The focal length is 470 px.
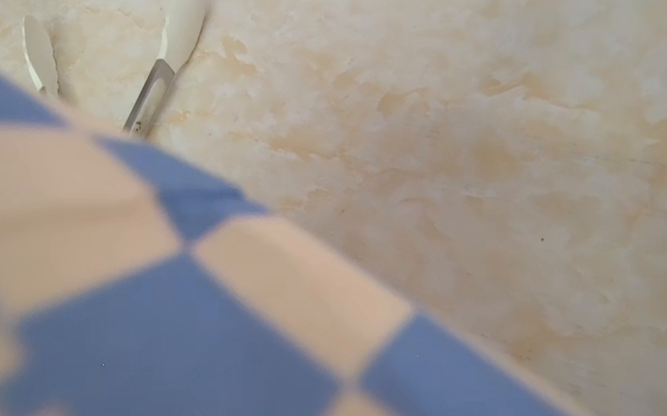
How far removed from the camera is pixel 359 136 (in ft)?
1.083

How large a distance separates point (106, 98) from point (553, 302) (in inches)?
13.42

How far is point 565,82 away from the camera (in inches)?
13.18

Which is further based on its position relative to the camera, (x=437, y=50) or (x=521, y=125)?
(x=437, y=50)

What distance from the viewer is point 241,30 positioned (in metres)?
0.386

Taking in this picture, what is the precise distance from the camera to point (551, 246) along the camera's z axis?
28.6 cm

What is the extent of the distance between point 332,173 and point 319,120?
0.042 meters

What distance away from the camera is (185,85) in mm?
367

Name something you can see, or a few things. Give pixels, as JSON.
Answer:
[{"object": "blurred bag wall", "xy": [7, 394]}]

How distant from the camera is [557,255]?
0.284 meters

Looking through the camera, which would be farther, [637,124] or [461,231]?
[637,124]

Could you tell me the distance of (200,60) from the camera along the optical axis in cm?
37.6

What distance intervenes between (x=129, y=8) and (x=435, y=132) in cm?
29.3

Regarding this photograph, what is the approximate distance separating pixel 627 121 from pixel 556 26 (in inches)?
3.07

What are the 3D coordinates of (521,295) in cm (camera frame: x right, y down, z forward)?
(9.5, 4.5, 27.5)

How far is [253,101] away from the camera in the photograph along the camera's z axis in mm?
352

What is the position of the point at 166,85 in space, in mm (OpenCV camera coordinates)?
(-132, -90, 356)

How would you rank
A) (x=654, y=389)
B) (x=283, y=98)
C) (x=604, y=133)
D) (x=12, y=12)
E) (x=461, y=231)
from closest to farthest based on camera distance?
(x=654, y=389) → (x=461, y=231) → (x=604, y=133) → (x=283, y=98) → (x=12, y=12)
